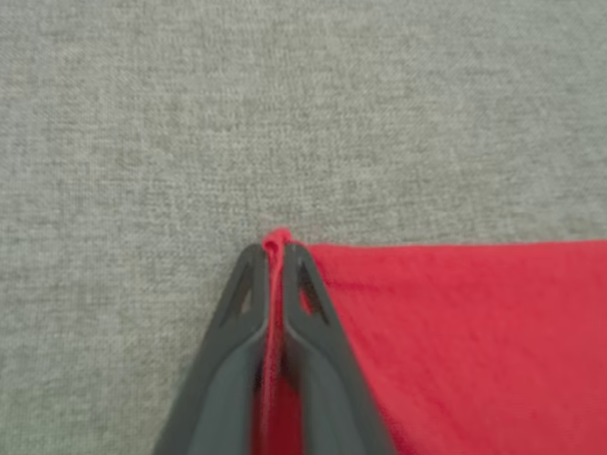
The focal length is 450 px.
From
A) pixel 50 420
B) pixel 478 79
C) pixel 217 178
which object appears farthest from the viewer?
pixel 478 79

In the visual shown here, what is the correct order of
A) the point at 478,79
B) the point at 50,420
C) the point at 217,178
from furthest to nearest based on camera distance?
the point at 478,79 → the point at 217,178 → the point at 50,420

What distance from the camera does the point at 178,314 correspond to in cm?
8.2

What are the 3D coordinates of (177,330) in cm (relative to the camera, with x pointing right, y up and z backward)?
(-2.3, -1.9, -8.1)

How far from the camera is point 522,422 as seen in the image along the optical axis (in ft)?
0.28

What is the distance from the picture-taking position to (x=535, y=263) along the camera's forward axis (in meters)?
0.10

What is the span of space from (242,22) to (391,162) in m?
0.05

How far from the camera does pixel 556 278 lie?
0.10 m

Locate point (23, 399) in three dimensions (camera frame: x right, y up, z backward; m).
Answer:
(-0.049, -0.030, -0.072)

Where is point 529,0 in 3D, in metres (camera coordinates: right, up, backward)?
(0.064, 0.065, -0.134)

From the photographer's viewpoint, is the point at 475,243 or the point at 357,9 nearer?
the point at 475,243

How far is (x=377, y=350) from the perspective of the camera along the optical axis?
0.09 meters

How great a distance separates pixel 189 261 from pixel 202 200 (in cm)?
1.4

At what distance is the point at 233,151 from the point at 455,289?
55 millimetres

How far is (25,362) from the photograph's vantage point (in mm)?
74

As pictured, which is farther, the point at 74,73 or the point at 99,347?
the point at 74,73

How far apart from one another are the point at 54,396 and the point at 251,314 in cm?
3.7

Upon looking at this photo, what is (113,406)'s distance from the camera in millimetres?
74

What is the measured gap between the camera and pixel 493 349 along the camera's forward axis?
9.1 cm

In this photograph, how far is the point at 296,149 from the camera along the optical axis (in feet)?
0.33

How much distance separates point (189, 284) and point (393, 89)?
2.66 inches

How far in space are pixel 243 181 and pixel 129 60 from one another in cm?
4.2

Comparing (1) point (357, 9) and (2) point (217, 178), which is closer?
(2) point (217, 178)
